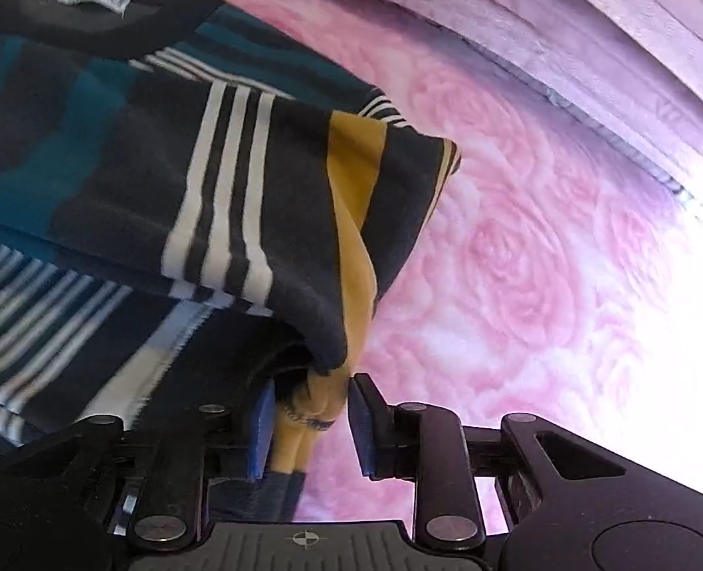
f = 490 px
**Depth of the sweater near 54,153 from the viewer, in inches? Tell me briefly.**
Measured from the camera, the sweater near 54,153 is 6.0 inches away.

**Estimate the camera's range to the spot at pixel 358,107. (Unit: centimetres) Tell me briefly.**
The camera is separated from the spot at pixel 358,107 by 26.7 centimetres.

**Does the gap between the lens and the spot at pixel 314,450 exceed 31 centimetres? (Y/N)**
N

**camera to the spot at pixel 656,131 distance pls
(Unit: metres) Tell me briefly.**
Relative to the camera, the spot at pixel 656,131 sits at a depth of 0.310 metres.

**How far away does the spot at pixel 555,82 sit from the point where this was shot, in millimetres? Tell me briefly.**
The spot at pixel 555,82 sits 319 millimetres from the camera.

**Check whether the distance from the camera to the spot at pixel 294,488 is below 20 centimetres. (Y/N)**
Y

